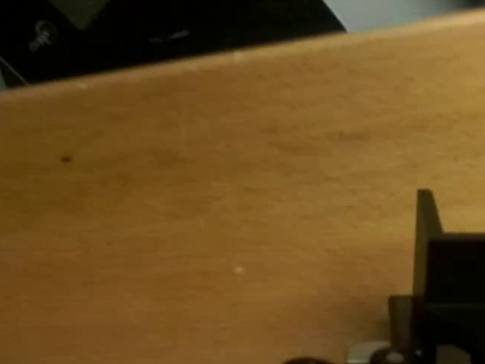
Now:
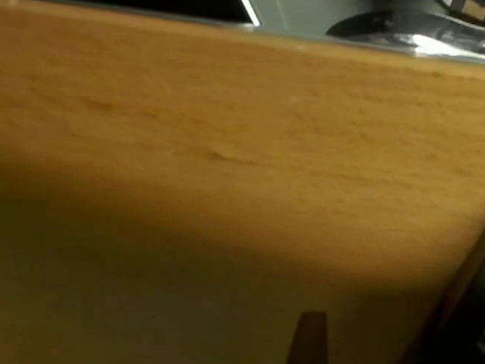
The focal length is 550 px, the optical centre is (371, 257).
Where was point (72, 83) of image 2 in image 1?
[321, 122]
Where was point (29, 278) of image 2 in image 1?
hidden
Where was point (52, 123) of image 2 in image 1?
[300, 174]
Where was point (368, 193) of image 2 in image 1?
out of view
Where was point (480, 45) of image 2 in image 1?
out of view
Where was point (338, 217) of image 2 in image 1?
out of view
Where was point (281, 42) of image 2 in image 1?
out of view
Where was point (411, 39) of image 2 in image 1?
out of view
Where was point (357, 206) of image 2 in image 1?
out of view
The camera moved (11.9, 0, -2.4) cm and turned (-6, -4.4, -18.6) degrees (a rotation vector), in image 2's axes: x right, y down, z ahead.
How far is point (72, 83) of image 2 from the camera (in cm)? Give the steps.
Same point in image 1: (321, 122)
Lens distortion: small
Without the rotation = (321, 122) rotated by (6, 4.4, 18.6) degrees = (418, 58)
Disparity in x = 418 - 72 = 346 px
Pixels from centre = 418 - 371 = 47 px
Depth = (focal length * move right - pixels from centre * move ahead) / disparity = (550 * 11.9 - 47 * (-2.4)) / 346 = (6545 - (-112.8)) / 346 = 6657.8 / 346 = 19.2 cm
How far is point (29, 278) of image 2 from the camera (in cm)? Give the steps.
Same point in image 1: hidden, so can't triangulate
Depth by eye: about 22.9 cm
